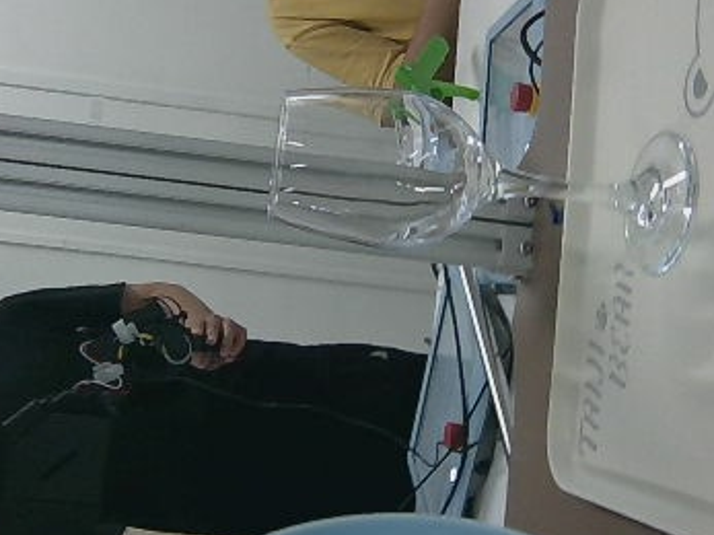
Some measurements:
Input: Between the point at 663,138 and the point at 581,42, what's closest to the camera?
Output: point at 663,138
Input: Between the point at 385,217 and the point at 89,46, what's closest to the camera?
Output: point at 385,217
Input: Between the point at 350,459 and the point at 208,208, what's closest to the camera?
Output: point at 208,208
